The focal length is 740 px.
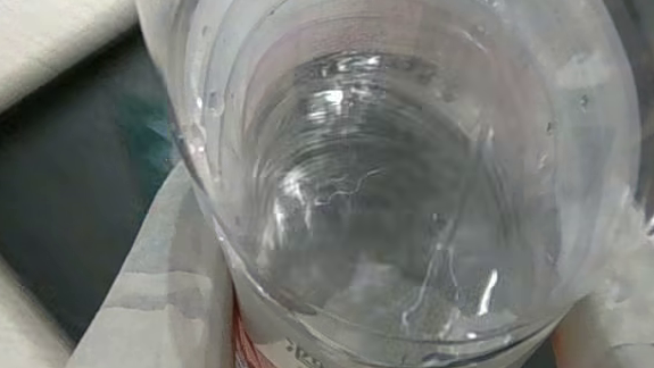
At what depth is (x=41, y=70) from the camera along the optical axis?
303 mm

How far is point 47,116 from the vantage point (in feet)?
0.940

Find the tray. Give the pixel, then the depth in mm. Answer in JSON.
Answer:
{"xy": [40, 199], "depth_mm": 267}

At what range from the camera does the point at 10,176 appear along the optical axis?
27.3 cm

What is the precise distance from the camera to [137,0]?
0.320 metres

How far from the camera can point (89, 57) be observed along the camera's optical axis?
301mm

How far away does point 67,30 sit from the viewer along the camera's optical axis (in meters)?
0.313

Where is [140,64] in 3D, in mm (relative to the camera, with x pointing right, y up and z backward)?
(-76, 48, -299)

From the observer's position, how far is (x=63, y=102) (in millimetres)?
289

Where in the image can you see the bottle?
(404, 152)

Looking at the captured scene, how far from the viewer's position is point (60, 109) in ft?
0.943
